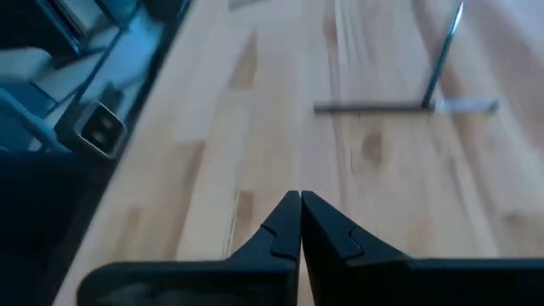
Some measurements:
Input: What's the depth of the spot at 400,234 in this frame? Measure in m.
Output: 0.19
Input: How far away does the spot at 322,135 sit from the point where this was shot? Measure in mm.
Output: 249
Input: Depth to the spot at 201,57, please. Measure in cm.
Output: 36
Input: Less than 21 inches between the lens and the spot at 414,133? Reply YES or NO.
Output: YES.
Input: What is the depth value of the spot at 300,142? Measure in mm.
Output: 249
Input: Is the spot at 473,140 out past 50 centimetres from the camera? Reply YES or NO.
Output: NO.
